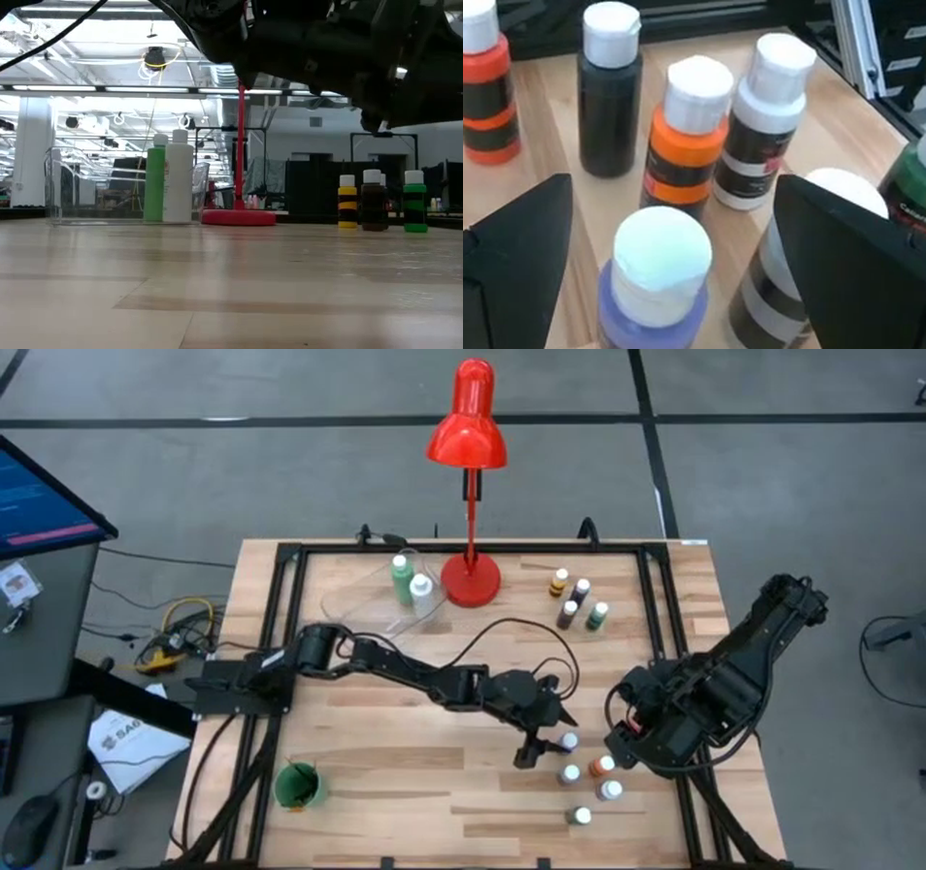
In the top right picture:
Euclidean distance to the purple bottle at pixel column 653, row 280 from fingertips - 1 inch
